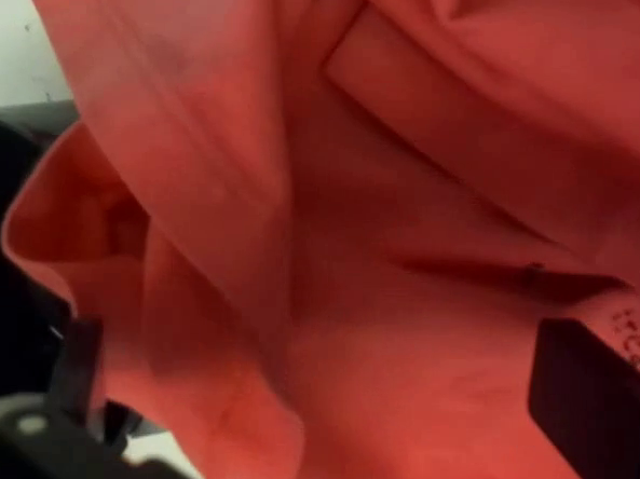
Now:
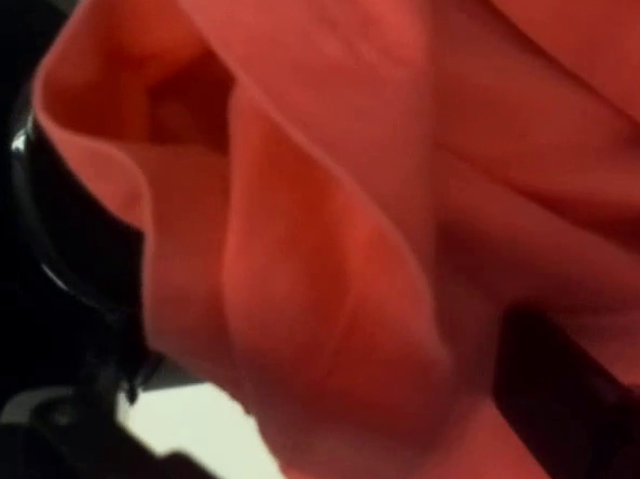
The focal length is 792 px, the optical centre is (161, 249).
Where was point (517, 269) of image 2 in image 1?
[410, 325]
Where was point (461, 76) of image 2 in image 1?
[355, 180]
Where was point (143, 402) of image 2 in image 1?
[145, 437]
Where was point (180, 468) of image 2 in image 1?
on the gripper
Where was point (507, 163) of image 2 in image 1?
[395, 245]
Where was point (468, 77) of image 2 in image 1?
[361, 180]
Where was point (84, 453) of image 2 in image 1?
on the gripper
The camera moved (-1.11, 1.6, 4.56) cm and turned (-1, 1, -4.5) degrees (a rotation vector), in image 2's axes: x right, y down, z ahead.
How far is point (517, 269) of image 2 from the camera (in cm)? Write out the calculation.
Same point in image 1: (410, 325)
Lens distortion: small
With the camera's turn undone = (410, 325) rotated by (1, -1, 4.5) degrees = (388, 329)
Disparity in x = 388 − 517 = -129 px
Pixels from centre = 388 − 161 = 227 px
Depth = (focal length × move right − pixels from centre × move ahead) / disparity = (792 × (-1.11) − 227 × 4.56) / (-129) = (-879.12 − 1035.12) / (-129) = -1914.24 / (-129) = 14.8 cm
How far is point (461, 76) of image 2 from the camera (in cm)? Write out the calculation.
Same point in image 1: (355, 180)
Lens distortion: small
With the camera's turn undone = (355, 180) rotated by (1, -1, 4.5) degrees = (346, 181)
Disparity in x = 346 − 461 = -115 px
Pixels from centre = 346 − 161 = 185 px
Depth = (focal length × move right − pixels from centre × move ahead) / disparity = (792 × (-1.11) − 185 × 4.56) / (-115) = (-879.12 − 843.6) / (-115) = -1722.72 / (-115) = 15.0 cm
